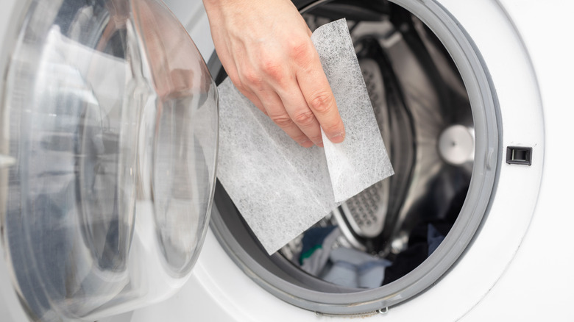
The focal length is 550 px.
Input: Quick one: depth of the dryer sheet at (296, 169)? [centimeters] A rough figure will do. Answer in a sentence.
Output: The distance from the camera to the dryer sheet at (296, 169) is 52 cm.
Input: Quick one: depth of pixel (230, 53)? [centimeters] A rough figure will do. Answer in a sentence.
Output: The distance from the camera to pixel (230, 53) is 46 cm.
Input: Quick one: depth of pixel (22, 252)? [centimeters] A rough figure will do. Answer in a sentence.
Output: The distance from the camera to pixel (22, 252) is 38 cm.
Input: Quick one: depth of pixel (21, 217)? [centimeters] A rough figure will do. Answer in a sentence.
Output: The distance from the camera to pixel (21, 217) is 38 cm.
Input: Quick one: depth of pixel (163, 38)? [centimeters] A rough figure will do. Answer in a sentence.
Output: The distance from the camera to pixel (163, 38) is 46 cm.
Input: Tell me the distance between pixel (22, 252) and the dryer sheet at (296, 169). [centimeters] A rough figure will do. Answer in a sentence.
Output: Pixel (22, 252) and the dryer sheet at (296, 169) sit about 24 cm from each other.
